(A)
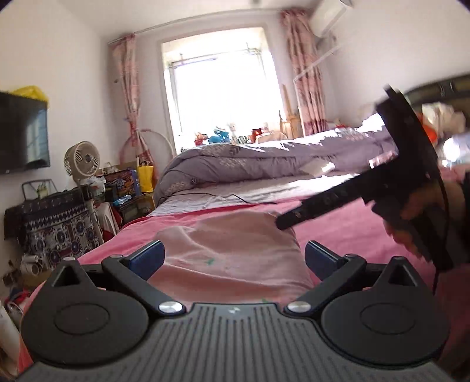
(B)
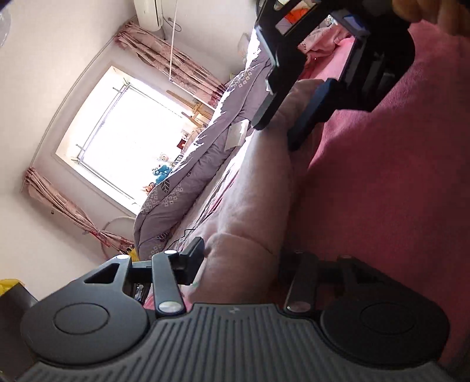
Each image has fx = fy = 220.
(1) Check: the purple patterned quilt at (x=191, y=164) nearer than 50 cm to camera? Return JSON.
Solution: {"result": false}
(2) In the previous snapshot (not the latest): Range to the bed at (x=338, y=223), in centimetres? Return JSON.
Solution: {"result_cm": 38.1}
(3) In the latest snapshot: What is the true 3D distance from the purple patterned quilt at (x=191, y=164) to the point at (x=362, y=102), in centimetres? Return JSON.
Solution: {"result_cm": 99.6}
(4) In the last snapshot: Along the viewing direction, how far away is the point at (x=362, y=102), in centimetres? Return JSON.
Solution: {"result_cm": 13.1}
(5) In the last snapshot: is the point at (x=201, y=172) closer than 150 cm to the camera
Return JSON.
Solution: {"result": true}
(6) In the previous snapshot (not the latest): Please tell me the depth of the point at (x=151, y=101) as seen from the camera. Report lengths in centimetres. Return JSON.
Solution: {"result_cm": 245.5}
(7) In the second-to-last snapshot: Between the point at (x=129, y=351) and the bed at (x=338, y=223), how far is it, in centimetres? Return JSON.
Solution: {"result_cm": 40.7}
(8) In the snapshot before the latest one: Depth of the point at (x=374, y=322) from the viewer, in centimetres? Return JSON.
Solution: {"result_cm": 4.5}
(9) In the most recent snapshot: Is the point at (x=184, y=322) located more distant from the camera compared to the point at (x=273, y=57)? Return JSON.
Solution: {"result": false}
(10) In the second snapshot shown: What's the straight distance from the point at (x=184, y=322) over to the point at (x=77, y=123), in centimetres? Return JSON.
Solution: {"result_cm": 327.8}
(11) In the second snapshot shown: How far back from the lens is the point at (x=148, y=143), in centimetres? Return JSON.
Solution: {"result_cm": 303.4}
